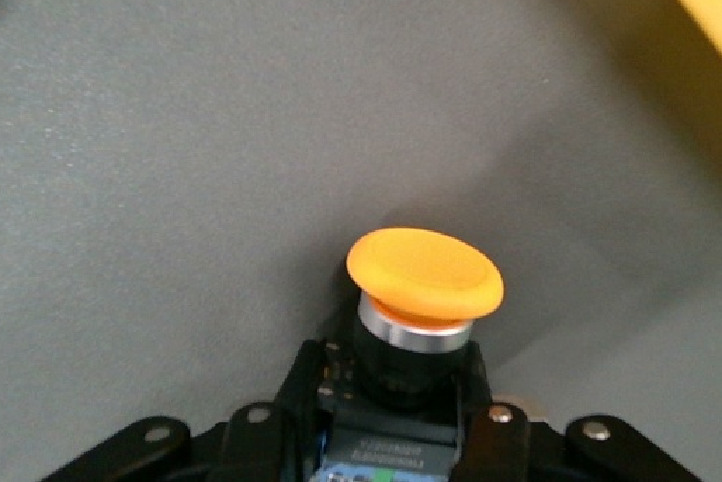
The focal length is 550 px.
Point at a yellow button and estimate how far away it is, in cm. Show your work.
Location: (426, 276)
Edges: (350, 252), (501, 303)
Size in pixels = √((501 - 350)² + (303 - 252)²) = 159 px
Physical size ≈ 4.0 cm
Depth = focal length × physical size / size in pixels = 550 × 4.0 / 159 = 13.8 cm
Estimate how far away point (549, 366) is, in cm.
17.7
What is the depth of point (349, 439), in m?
0.133
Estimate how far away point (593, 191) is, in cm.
16.1
